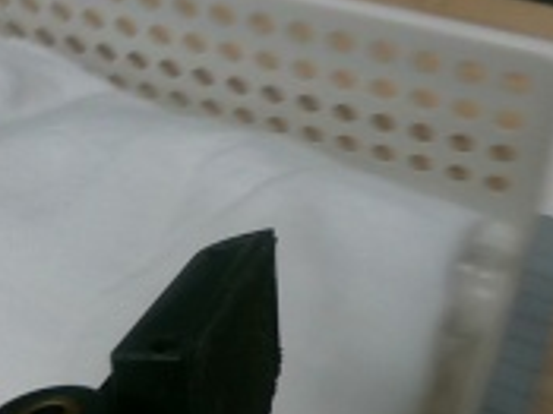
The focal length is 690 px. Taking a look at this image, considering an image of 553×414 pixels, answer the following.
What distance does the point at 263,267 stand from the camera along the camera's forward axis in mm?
98

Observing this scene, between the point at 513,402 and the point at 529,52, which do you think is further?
the point at 529,52

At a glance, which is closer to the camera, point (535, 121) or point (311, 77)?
point (535, 121)

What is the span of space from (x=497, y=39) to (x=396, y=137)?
56mm

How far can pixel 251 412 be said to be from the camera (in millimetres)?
90

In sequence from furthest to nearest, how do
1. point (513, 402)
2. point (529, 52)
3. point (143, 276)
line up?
1. point (143, 276)
2. point (529, 52)
3. point (513, 402)

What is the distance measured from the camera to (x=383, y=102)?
0.246m

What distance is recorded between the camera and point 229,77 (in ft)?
0.904

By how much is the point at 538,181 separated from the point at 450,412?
0.284 feet

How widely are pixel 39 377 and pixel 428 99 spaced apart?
154mm

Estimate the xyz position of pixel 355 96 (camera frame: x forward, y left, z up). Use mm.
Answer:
(251, -29, 40)

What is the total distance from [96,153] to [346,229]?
3.84 inches

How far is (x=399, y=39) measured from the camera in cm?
22.8

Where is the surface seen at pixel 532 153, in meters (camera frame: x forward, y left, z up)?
(0.227, -0.088, 0.019)

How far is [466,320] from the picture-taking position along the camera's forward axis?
0.226 metres

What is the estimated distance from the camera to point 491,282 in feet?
0.774

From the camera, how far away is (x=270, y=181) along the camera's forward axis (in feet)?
0.804

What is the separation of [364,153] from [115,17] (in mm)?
110

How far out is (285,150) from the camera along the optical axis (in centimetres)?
25.7

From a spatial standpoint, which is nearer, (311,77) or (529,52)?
(529,52)

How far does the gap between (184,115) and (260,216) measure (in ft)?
0.214

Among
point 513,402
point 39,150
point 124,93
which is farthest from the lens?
point 124,93

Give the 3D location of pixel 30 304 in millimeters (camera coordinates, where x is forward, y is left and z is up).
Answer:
(238, 78, -32)
